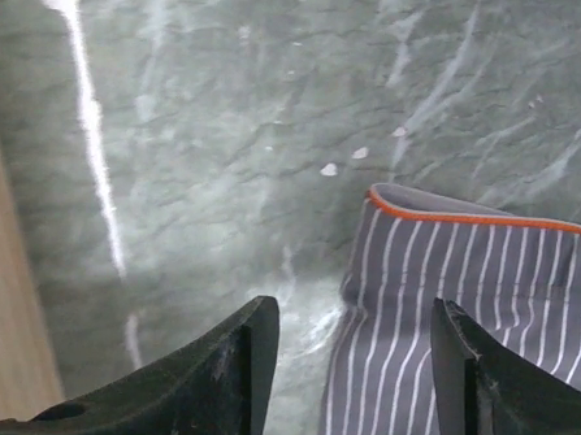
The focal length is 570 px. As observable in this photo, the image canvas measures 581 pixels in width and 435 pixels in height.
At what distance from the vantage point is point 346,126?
0.557 ft

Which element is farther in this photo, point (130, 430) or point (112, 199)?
point (112, 199)

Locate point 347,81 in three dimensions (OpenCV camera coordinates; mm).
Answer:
(17, -40, 167)

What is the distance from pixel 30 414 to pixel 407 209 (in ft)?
0.428

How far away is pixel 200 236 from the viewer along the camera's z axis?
0.183 meters

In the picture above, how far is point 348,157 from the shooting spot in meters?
0.172

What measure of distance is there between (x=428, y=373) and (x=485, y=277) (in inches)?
1.55

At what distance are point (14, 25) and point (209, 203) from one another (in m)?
0.073

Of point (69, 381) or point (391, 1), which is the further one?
point (69, 381)

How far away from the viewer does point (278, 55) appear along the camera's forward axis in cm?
16.8

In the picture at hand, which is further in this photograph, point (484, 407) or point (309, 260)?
point (309, 260)

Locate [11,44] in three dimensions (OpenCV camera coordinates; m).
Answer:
(-0.079, -0.049, 0.177)

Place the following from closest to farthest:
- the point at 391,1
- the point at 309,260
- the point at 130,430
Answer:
the point at 130,430
the point at 391,1
the point at 309,260

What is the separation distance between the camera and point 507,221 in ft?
0.537

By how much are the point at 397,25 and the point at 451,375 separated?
107mm

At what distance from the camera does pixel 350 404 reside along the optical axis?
0.623 ft

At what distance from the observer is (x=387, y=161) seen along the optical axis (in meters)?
0.170

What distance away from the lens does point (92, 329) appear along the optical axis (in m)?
0.195

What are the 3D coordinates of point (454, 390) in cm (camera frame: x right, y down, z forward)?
(2.8, 2.9, 9.1)

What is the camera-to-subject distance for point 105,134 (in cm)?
17.9

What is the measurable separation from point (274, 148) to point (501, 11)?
3.04 inches

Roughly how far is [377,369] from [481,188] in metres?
0.069

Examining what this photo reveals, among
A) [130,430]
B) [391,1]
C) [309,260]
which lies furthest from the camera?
[309,260]
